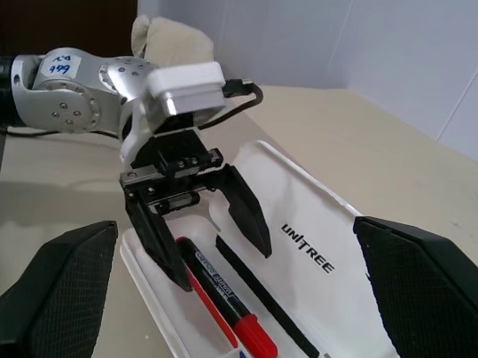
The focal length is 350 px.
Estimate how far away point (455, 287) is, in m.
0.064
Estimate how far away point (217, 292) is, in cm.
27.0
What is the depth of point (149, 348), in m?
0.241
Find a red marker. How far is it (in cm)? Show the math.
Pixel: (240, 319)
Edges: (215, 308), (234, 294)
Size in the image = √((234 − 215)² + (308 − 294)²) = 24 px
Actual size ≈ 1.7 cm
Depth = focal length × actual size / size in the image = 350 × 1.7 / 24 = 24.8 cm
